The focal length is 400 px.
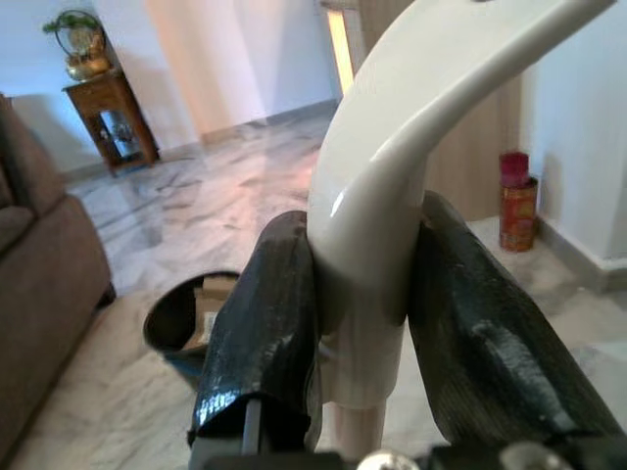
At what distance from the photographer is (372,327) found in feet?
0.269

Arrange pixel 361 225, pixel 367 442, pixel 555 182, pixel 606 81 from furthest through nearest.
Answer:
pixel 555 182, pixel 606 81, pixel 367 442, pixel 361 225

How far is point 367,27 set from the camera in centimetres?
104.6

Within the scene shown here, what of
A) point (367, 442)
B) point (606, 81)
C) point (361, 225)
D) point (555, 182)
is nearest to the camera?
point (361, 225)

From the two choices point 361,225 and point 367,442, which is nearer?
point 361,225

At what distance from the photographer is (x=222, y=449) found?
0.087 meters

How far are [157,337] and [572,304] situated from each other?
40.69 inches

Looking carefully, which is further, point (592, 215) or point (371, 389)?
point (592, 215)

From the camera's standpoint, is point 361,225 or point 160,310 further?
point 160,310

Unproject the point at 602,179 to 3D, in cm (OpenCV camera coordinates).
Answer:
(65.8, -11.8, 92.5)

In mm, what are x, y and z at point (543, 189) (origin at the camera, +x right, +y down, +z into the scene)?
(665, -121, 1175)

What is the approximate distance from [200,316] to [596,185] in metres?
1.033

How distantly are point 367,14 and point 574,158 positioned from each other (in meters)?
0.639

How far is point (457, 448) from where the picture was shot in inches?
3.35

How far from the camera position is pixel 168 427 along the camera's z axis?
99.7cm

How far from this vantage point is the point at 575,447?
3.10 inches

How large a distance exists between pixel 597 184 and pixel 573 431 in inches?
42.00

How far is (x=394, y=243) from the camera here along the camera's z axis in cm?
6.9

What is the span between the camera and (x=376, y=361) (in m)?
0.093

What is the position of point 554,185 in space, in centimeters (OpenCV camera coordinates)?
(66.0, -12.6, 111.4)

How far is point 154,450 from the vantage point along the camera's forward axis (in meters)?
0.953

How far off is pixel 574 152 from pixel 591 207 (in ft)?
0.467

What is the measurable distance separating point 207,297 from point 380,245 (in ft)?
3.391
